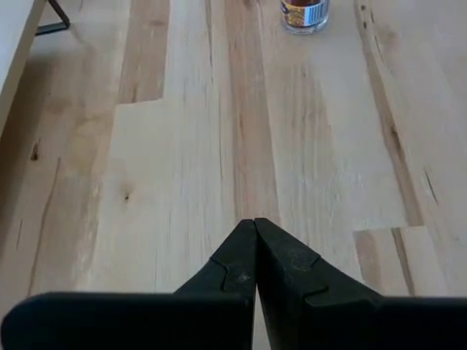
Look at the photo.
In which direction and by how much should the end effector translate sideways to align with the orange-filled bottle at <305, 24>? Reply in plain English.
Relative to the jaws, the side-to-side position of the orange-filled bottle at <305, 24> is 0.059 metres to the right.
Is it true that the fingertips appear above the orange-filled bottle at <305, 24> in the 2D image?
No.
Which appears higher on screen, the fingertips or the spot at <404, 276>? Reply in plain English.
The fingertips are higher in the camera image.
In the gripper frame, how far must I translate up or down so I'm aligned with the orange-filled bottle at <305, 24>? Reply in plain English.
The up/down move of the end effector in its own frame that lines it up with the orange-filled bottle at <305, 24> is 0.087 metres up.
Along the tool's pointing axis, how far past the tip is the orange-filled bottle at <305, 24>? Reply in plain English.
Along the tool axis, the orange-filled bottle at <305, 24> sits beyond the tool tip by 0.195 metres.
